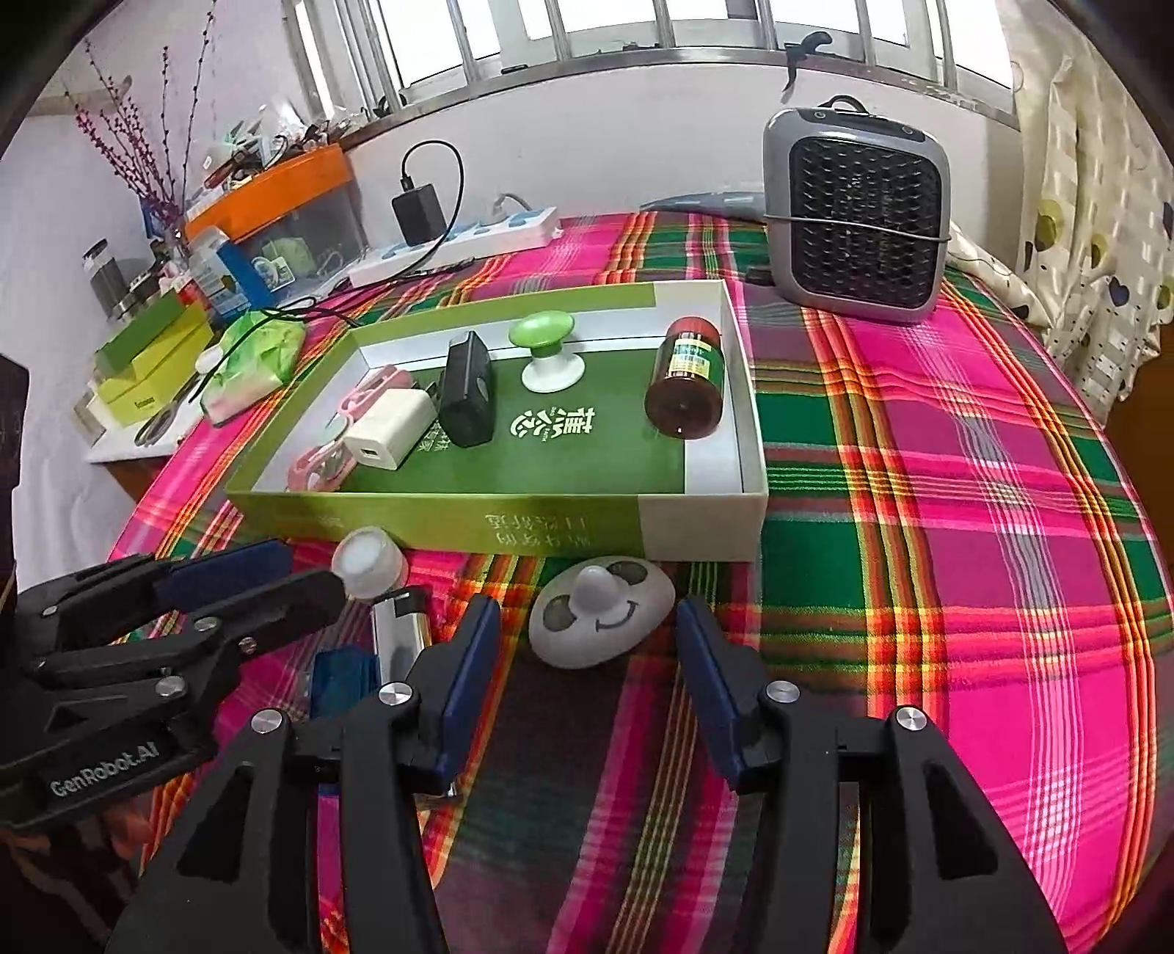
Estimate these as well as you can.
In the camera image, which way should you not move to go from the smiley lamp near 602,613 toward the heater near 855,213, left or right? left
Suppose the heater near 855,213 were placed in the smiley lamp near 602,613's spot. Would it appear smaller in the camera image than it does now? no
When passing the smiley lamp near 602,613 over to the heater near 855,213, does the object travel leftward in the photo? no
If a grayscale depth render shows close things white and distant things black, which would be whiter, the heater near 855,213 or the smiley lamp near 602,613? the smiley lamp
